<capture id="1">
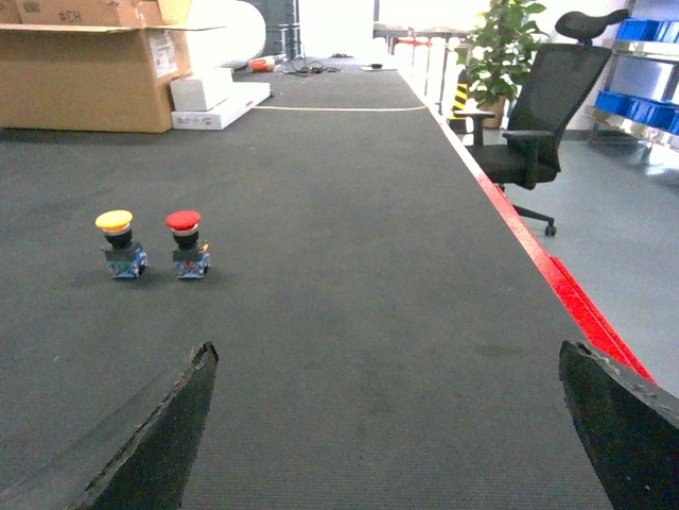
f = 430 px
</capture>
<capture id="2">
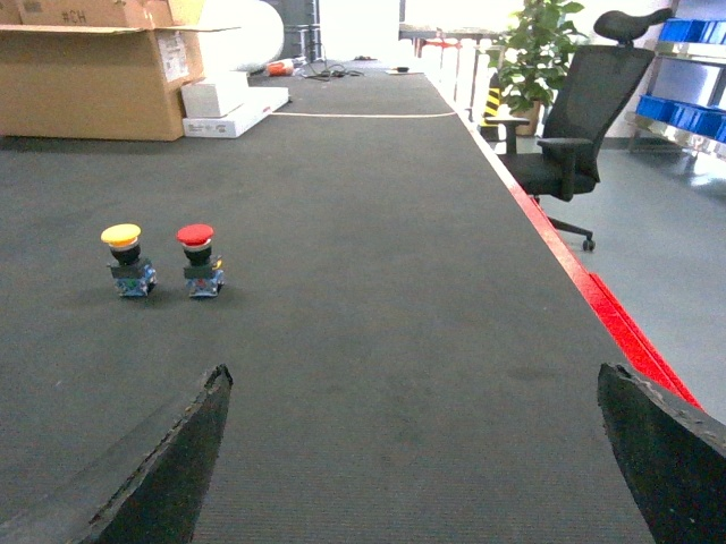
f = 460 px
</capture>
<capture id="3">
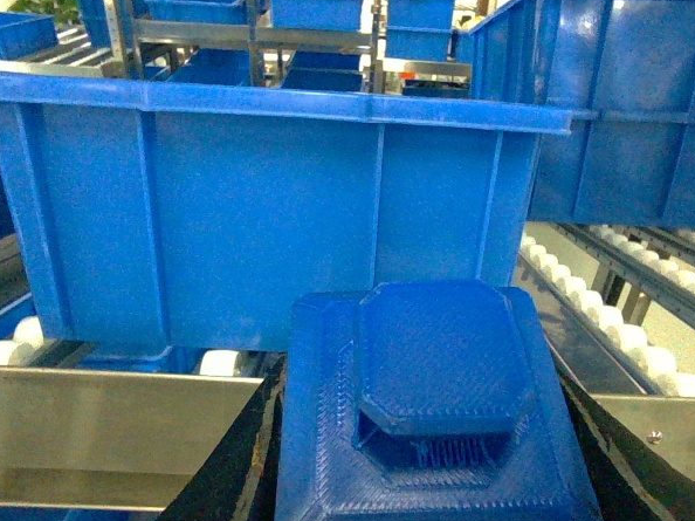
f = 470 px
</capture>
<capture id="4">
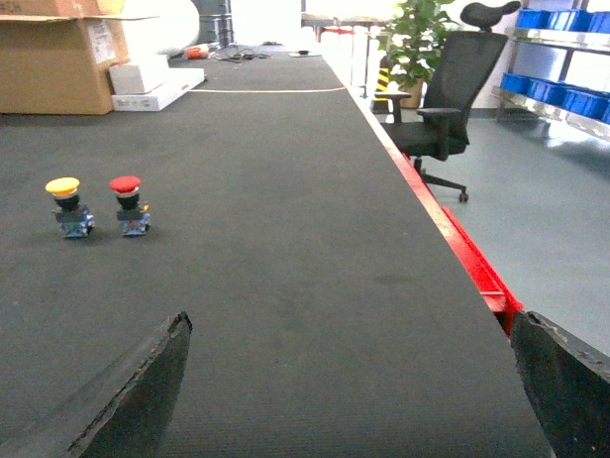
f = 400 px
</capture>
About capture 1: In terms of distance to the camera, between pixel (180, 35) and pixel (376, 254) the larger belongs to pixel (180, 35).
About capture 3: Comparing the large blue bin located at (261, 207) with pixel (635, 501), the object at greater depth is the large blue bin located at (261, 207).
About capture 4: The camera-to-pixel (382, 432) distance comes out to 0.315 m.
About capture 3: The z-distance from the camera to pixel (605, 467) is 0.065 m.
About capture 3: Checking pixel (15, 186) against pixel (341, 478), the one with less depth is pixel (341, 478).
